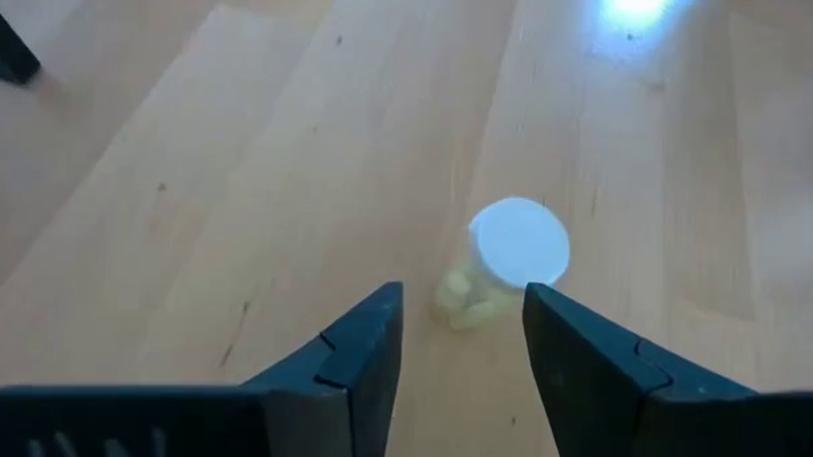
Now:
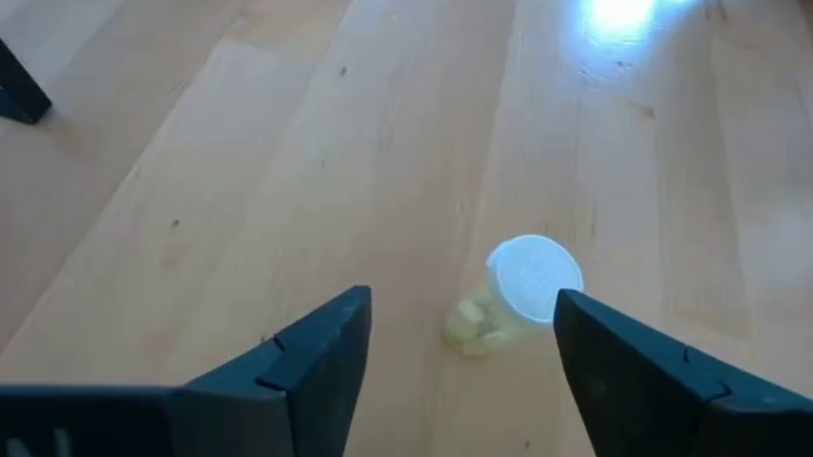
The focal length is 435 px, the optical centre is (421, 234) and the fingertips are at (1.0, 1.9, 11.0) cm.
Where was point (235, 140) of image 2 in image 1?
[225, 105]
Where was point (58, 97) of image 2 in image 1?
[47, 59]
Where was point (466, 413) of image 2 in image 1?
[451, 387]
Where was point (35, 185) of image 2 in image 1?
[22, 145]
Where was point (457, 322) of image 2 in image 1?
[444, 294]
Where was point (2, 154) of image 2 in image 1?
out of view
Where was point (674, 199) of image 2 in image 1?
[680, 177]
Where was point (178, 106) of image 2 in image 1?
[170, 70]
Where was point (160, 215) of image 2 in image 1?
[146, 179]
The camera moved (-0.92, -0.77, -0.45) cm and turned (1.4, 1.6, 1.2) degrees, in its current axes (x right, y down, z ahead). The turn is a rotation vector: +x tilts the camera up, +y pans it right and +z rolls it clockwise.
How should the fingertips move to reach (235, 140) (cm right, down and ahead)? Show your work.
Match in image 1: (225, 105)
Lens distortion: small
With the camera's turn undone = (225, 105) rotated by (-1.4, -1.6, -1.2) degrees = (209, 119)
Shift in x = 209 - 235 = -26 px
Pixels from centre = 209 - 421 = -212 px
Depth = (focal length × move right - pixels from centre × move ahead) / shift = (435 × (-0.92) - (-212) × (-0.45)) / (-26) = (-400.2 - 95.4) / (-26) = -495.6 / (-26) = 19.1 cm
Right of the camera = (x - centre x) × depth / focal length = (235 - 421) × 19.1 / 435 = -8.2 cm
Down from the camera = (y - centre y) × depth / focal length = (140 - 234) × 19.1 / 435 = -4.1 cm
From the fingertips = (right, down, depth) - fingertips = (-8.2, -4.1, 19.1) - (1.0, 1.9, 11.0) = (-9.2, -6.0, 8.1) cm
Is that point where the fingertips would close? no
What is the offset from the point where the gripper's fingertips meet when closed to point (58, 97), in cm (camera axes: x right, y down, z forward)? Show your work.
Match in image 1: (47, 59)
Lens distortion: small
With the camera's turn undone = (47, 59) rotated by (-1.4, -1.6, -1.2) degrees = (25, 75)
Shift in x = 25 - 58 = -33 px
Pixels from centre = 25 - 421 = -396 px
Depth = (focal length × move right - pixels from centre × move ahead) / shift = (435 × (-0.92) - (-396) × (-0.45)) / (-33) = (-400.2 - 178.2) / (-33) = -578.4 / (-33) = 17.5 cm
Right of the camera ≈ -14.8 cm
Down from the camera ≈ -5.6 cm
From the fingertips = (right, down, depth) - fingertips = (-14.8, -5.6, 17.5) - (1.0, 1.9, 11.0) = (-15.8, -7.5, 6.5) cm
Is that point where the fingertips would close? no
